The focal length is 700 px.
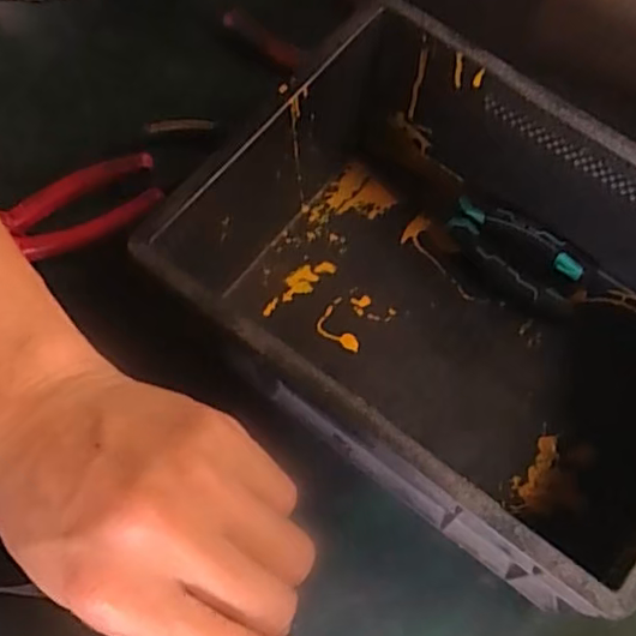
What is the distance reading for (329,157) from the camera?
53.5cm

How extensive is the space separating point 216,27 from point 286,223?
8.17 inches

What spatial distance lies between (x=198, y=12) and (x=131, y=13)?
0.058 m

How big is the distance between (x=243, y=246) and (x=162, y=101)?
0.185 meters

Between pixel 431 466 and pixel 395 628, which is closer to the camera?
pixel 431 466

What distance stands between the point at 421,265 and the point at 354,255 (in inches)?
2.04

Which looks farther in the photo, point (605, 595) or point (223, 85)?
point (223, 85)

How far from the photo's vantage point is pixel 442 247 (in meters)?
0.540

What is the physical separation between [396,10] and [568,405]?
288 millimetres

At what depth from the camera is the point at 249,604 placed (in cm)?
18.1

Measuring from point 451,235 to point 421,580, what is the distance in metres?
0.254

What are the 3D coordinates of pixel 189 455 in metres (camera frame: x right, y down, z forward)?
(-0.034, 0.037, 0.187)

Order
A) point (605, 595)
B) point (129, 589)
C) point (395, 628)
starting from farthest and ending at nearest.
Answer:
point (395, 628) > point (605, 595) > point (129, 589)

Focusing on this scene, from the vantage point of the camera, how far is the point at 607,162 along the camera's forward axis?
44.2cm

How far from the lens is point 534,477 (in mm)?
462

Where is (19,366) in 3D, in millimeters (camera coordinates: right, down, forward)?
(-88, 15, 213)

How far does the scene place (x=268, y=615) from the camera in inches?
7.20

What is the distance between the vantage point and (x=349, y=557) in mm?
456

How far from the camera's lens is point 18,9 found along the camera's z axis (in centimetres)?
65.8

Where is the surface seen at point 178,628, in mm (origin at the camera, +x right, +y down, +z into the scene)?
(-35, 78, 172)

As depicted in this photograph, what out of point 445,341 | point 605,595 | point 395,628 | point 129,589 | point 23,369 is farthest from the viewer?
point 445,341

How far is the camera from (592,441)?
0.471 m

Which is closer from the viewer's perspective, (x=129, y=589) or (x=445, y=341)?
(x=129, y=589)
